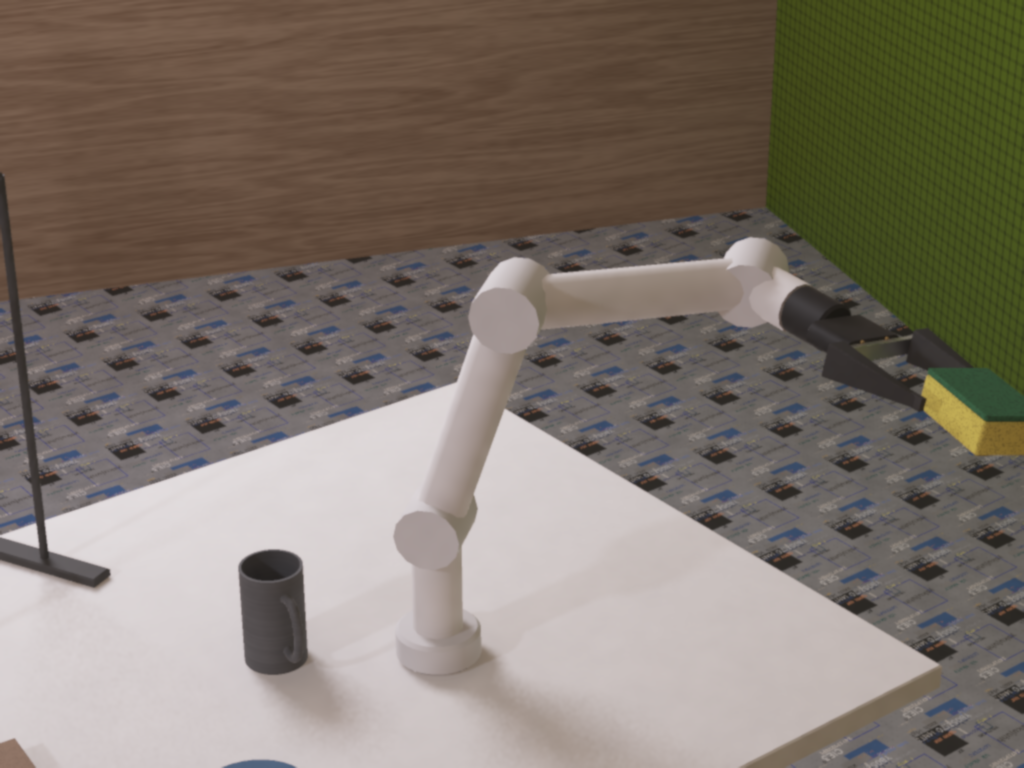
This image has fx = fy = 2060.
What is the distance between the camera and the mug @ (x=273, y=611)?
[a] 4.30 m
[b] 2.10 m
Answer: [b]
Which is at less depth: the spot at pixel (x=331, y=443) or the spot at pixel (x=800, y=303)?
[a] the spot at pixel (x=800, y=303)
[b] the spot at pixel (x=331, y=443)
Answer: [a]
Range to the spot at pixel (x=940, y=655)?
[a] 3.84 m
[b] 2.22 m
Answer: [a]
